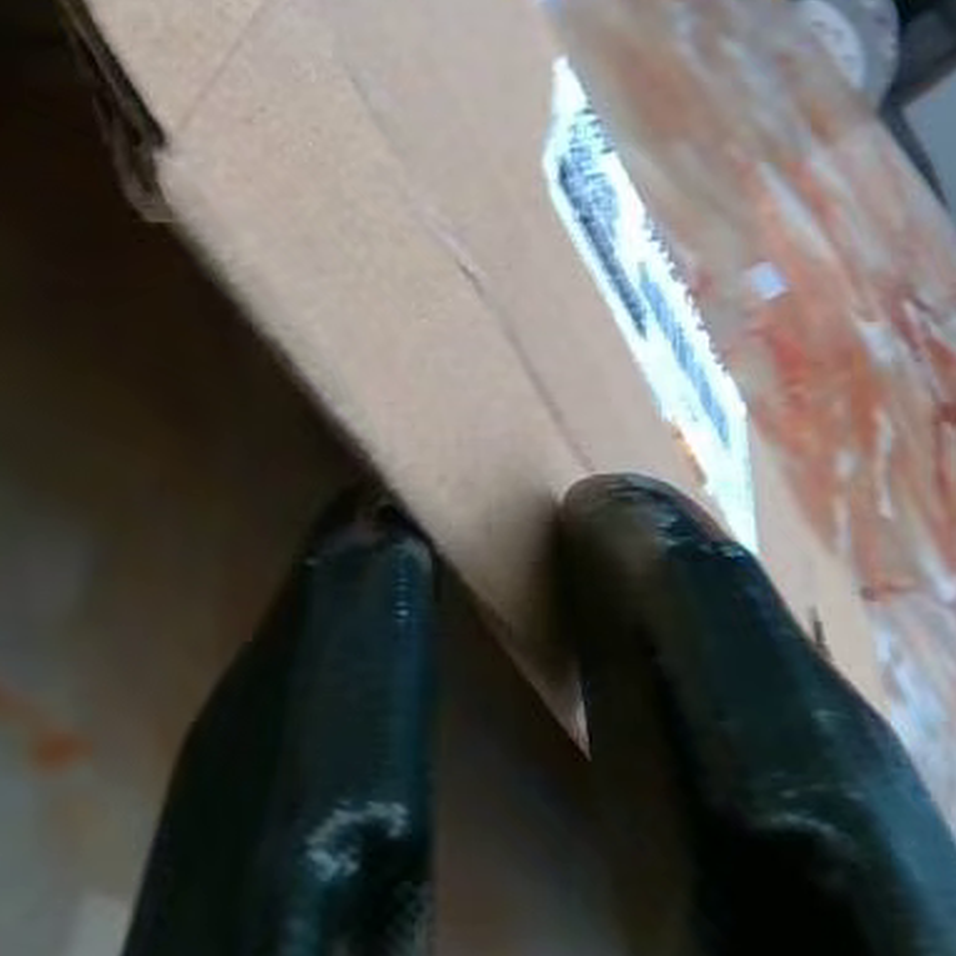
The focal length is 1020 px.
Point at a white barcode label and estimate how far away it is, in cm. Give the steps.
Location: (625, 253)
Edges: (552, 107), (753, 508)
Size in pixels = √((753 − 552)² + (508 − 107)²) = 449 px
True size ≈ 8.6 cm
Depth = focal length × true size / size in pixels = 1020 × 8.6 / 449 = 19.5 cm
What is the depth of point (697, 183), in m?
0.396
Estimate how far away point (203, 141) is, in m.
0.075
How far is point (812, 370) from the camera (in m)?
0.385
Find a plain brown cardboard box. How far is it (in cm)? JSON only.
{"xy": [330, 53], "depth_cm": 10.2}
